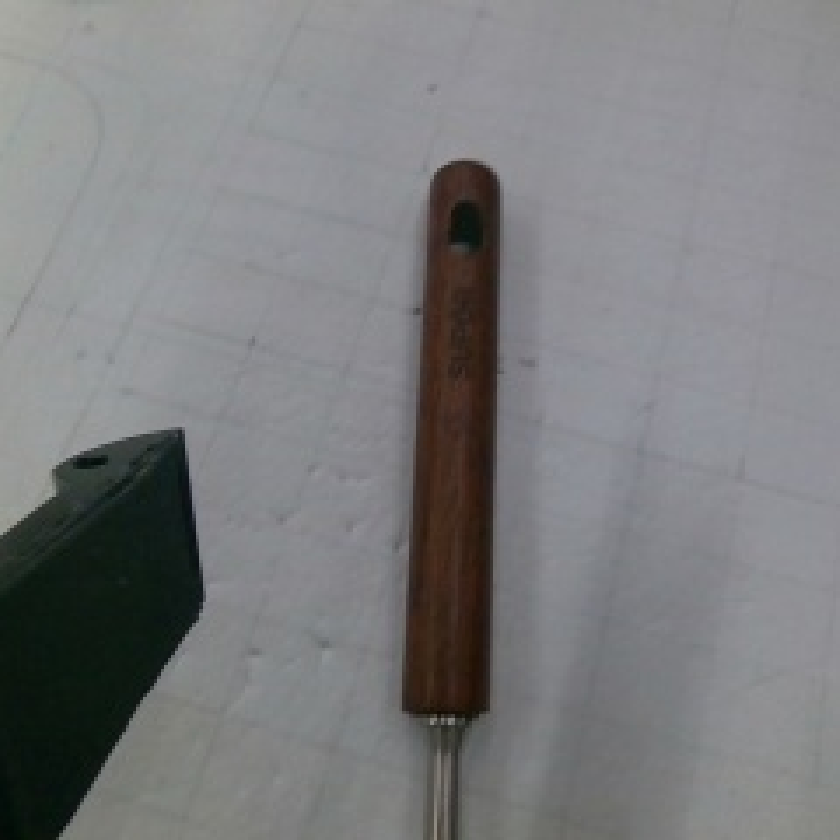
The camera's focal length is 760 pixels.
The length of the handle near (449, 603) is about 12.7 centimetres.
Side to side, the width of the handle near (449, 603) is about 1.6 centimetres.
